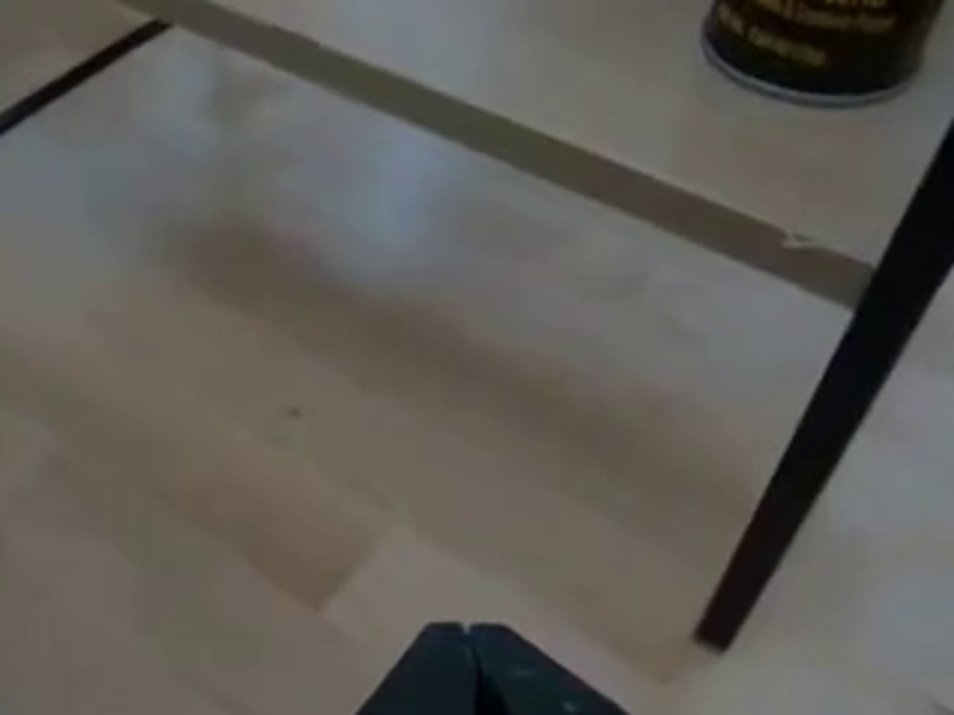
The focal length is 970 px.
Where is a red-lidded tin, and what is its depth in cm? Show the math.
Position in the image: (823, 13)
Edges: (707, 26), (931, 26)
Apparent size = 931 − 707 = 224 px
Real size ≈ 4.6 cm
Distance = focal length × real size ÷ apparent size = 970 × 4.6 ÷ 224 = 19.9 cm
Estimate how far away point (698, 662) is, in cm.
29.6
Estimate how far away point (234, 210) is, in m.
0.424
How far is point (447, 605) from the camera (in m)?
0.309
